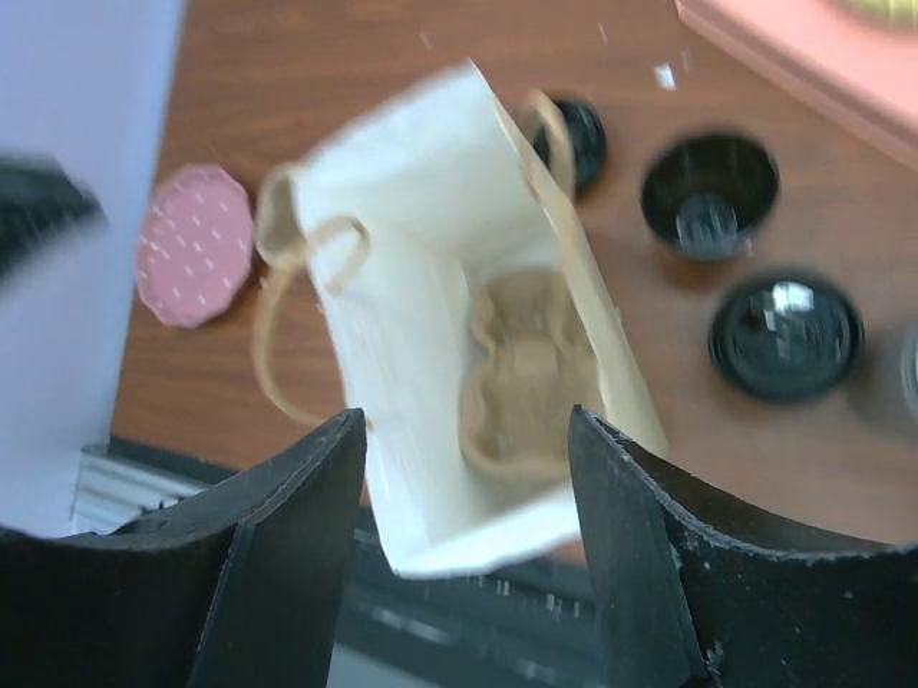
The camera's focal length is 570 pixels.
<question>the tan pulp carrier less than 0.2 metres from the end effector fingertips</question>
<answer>no</answer>
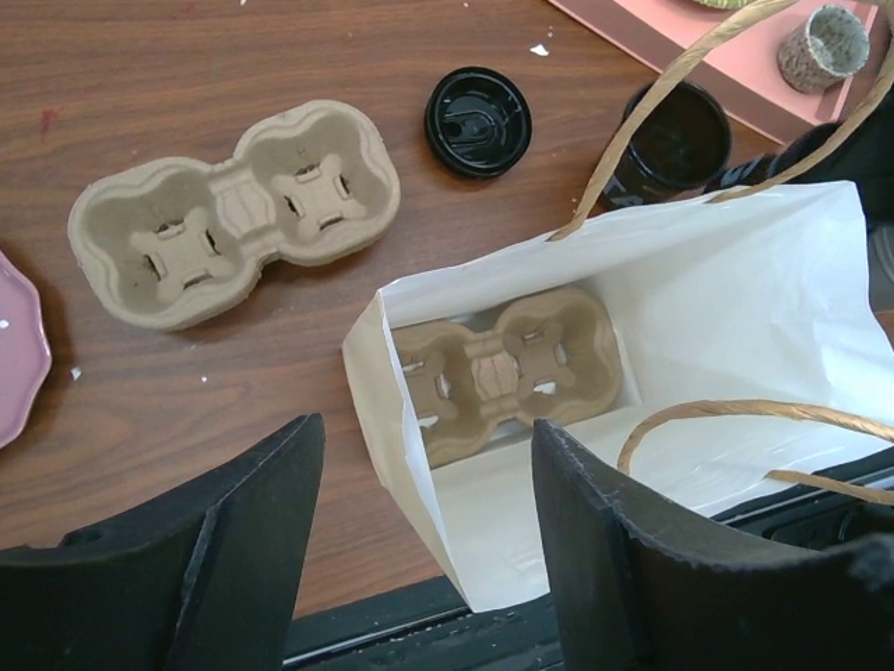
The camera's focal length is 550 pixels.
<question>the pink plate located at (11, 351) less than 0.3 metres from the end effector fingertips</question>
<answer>no</answer>
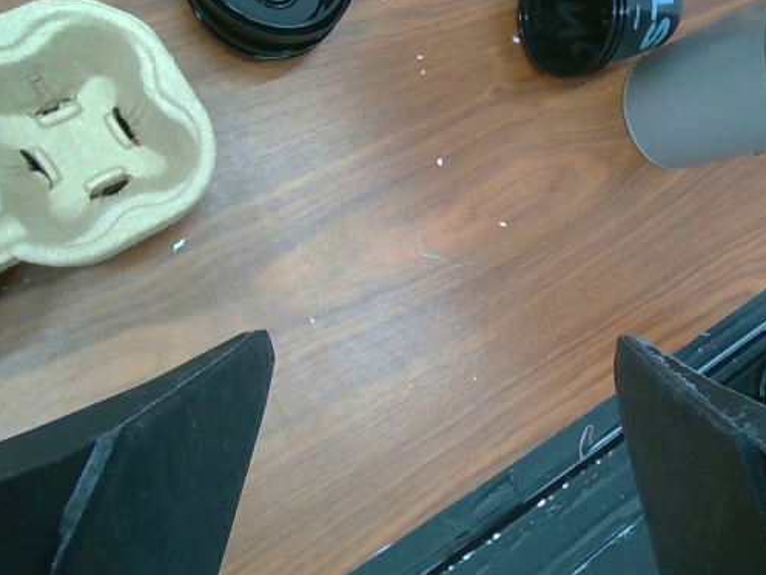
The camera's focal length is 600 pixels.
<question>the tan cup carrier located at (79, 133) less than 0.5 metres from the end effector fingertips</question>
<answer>yes</answer>
